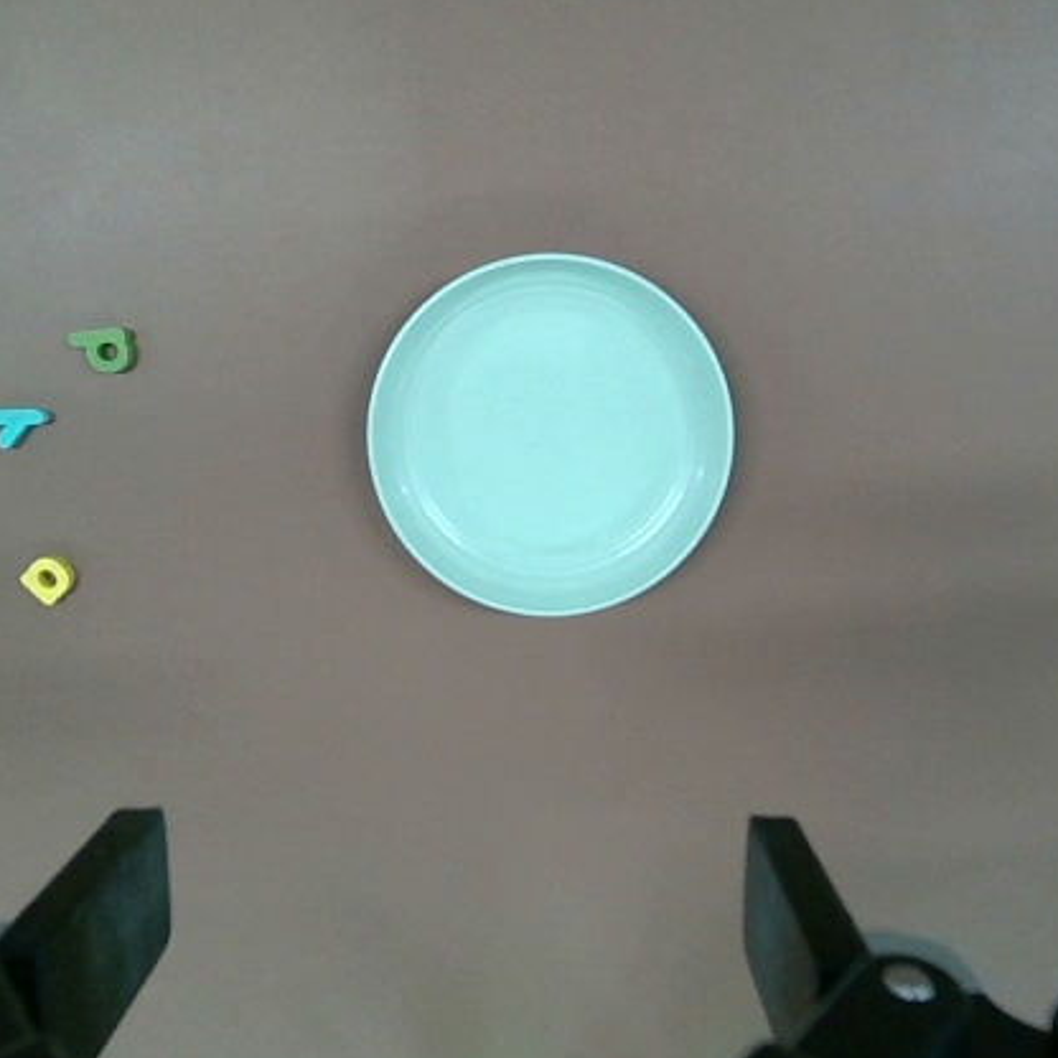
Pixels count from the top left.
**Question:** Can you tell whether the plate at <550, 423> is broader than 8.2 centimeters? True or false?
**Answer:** true

